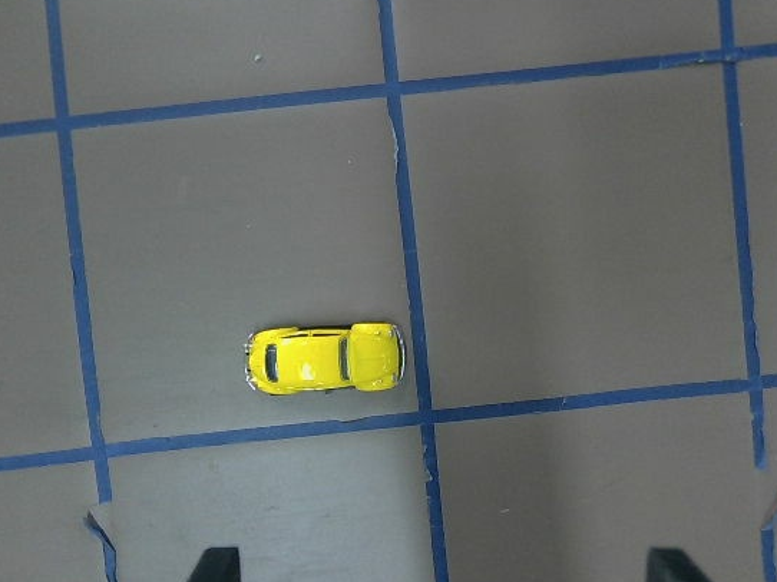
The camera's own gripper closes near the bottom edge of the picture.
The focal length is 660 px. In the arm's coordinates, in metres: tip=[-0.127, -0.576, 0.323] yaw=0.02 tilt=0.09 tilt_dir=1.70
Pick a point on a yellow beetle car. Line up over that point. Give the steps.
Yellow beetle car: at (361, 357)
Going straight down, the gripper lands at: (408, 395)
Gap right in the picture: about -0.032 m
Gap up in the picture: about 0.031 m
Picture right, in the arm's axes = (cos(yaw), sin(yaw)) = (cos(0.02), sin(0.02)) = (1.000, 0.020)
Picture up, in the arm's axes = (-sin(yaw), cos(yaw)) = (-0.020, 1.000)
Move = gap right * picture right + gap up * picture up = -0.032 * (1.000, 0.020) + 0.031 * (-0.020, 1.000) = (-0.033, 0.030) m
New position = tip + move = (-0.127, -0.576) + (-0.033, 0.030) = (-0.160, -0.546) m
Distance to move = sqrt((-0.033)^2 + 0.030^2) = 0.045 m
Lined up before moving (within 0.02 m)? 0.045 >= 0.02, so no
